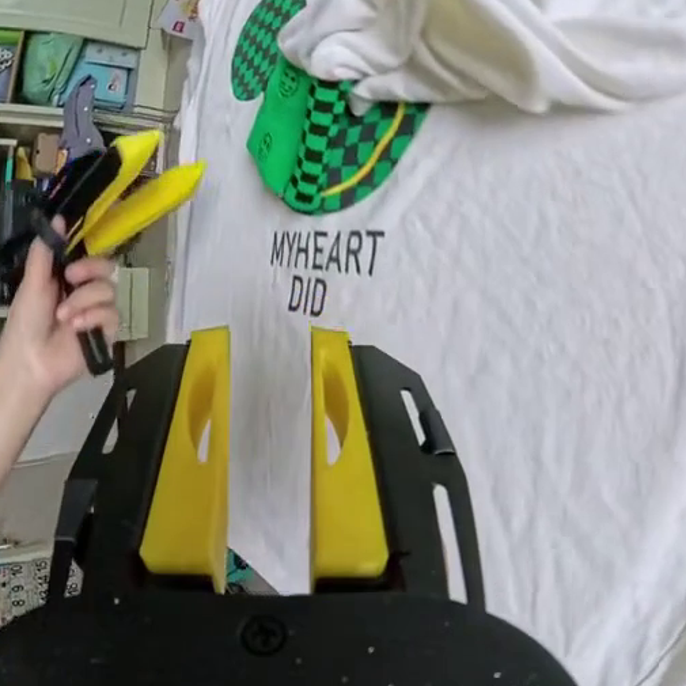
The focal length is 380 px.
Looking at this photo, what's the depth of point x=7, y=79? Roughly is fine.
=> 43 in
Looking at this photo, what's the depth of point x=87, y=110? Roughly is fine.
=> 43 in
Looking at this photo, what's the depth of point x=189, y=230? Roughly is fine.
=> 16 in
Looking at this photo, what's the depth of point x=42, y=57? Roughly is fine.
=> 47 in
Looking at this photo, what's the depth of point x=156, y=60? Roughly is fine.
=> 63 in
